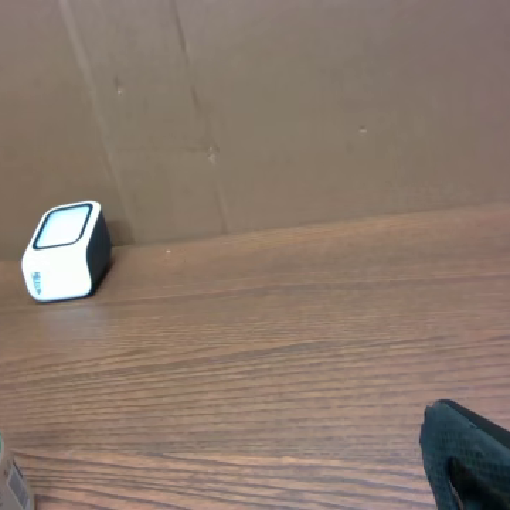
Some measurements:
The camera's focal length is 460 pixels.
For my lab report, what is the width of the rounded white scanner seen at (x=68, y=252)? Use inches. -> 4.6 in
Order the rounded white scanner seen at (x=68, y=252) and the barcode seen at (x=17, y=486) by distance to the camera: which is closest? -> The barcode
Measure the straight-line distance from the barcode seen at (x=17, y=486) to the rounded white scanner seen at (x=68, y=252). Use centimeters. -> 31.7 cm
